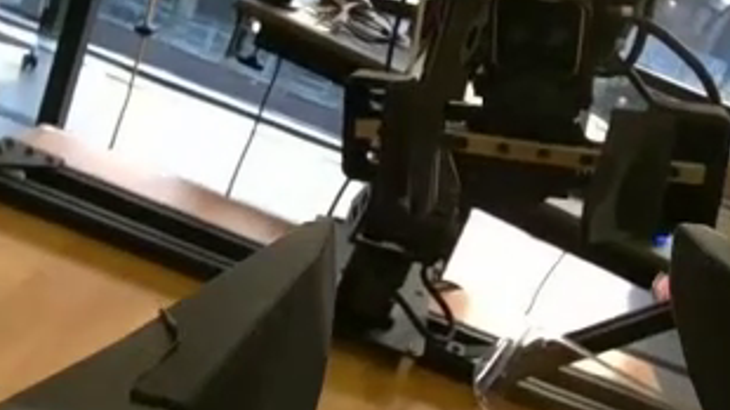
As for the spot at [286, 130] and the spot at [601, 27], the farther away is the spot at [286, 130].
The spot at [184, 248] lies at roughly 734 millimeters from the camera.
Taking depth into account, the spot at [608, 210] and the spot at [566, 229] are 52 millimeters apart.
Between the spot at [448, 387] and the spot at [566, 229], the object deeper in the scene is the spot at [448, 387].
The photo places the spot at [608, 210] at a depth of 348 millimeters.
